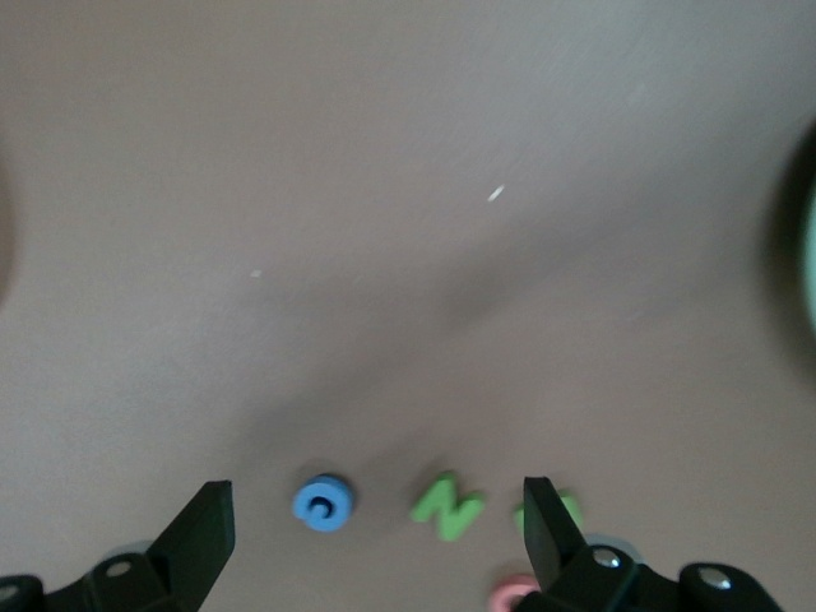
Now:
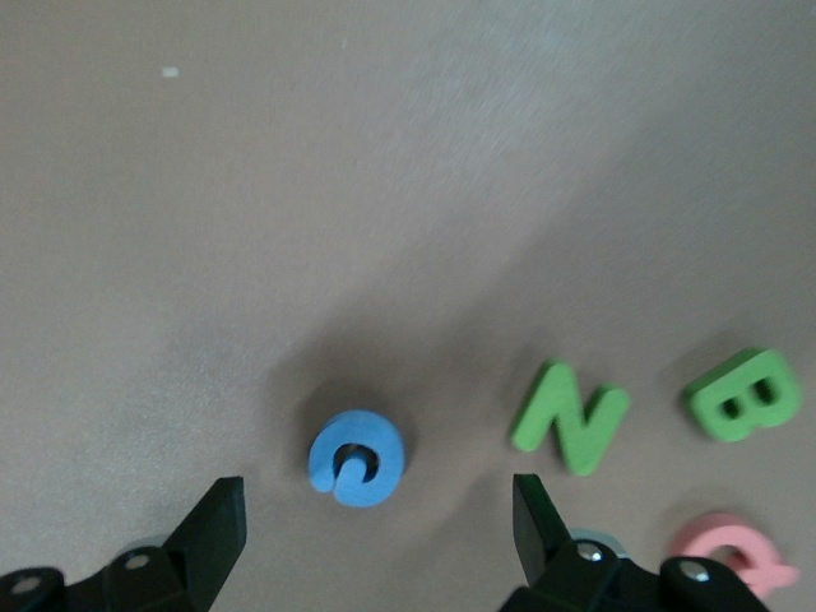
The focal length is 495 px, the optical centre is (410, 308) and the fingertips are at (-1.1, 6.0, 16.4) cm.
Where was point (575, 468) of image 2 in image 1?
[445, 536]
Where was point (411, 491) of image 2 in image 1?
[350, 527]
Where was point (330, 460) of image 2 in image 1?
[307, 503]
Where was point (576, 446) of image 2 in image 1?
[448, 525]
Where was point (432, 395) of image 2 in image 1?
[372, 479]
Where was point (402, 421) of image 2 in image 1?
[352, 490]
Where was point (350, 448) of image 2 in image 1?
[319, 499]
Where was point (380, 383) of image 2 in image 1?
[344, 466]
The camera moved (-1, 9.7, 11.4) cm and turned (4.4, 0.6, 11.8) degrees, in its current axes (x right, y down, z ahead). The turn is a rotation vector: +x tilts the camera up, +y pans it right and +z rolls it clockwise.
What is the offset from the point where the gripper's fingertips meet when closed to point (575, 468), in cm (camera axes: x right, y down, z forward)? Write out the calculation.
In image 1: (445, 536)
Lens distortion: small
Corrected for the turn = (445, 536) rotated by (-4.4, -0.6, -11.8) degrees = (493, 571)
Disparity in y = 571 - 468 = 103 px
Pixels from centre = 571 - 308 = 263 px
Depth = (focal length * move down - pixels from centre * move ahead) / disparity = (495 * 9.7 - 263 * 11.4) / 103 = (4801.5 - 2998.2) / 103 = 1803.3 / 103 = 17.5 cm
Right of the camera = (x - centre x) * depth / focal length = (575 - 410) * 17.5 / 495 = 5.8 cm
Down from the camera = (y - centre y) * depth / focal length = (468 - 308) * 17.5 / 495 = 5.7 cm
From the fingertips = (right, down, depth) - fingertips = (5.8, 5.7, 17.5) - (-1.1, 6.0, 16.4) = (6.9, -0.3, 1.1) cm
Would closing now pinch that exact spot? no
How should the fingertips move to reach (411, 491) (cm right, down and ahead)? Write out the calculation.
In image 1: (350, 527)
Lens distortion: small
Corrected for the turn = (350, 527) rotated by (-4.4, -0.6, -11.8) degrees = (394, 583)
Disparity in y = 583 - 491 = 92 px
Pixels from centre = 583 - 308 = 275 px
Depth = (focal length * move down - pixels from centre * move ahead) / disparity = (495 * 9.7 - 275 * 11.4) / 92 = (4801.5 - 3135) / 92 = 1666.5 / 92 = 18.1 cm
Right of the camera = (x - centre x) * depth / focal length = (411 - 410) * 18.1 / 495 = 0.0 cm
Down from the camera = (y - centre y) * depth / focal length = (491 - 308) * 18.1 / 495 = 6.7 cm
From the fingertips = (right, down, depth) - fingertips = (0.0, 6.7, 18.1) - (-1.1, 6.0, 16.4) = (1.1, 0.7, 1.7) cm
Would closing now pinch that exact spot? no
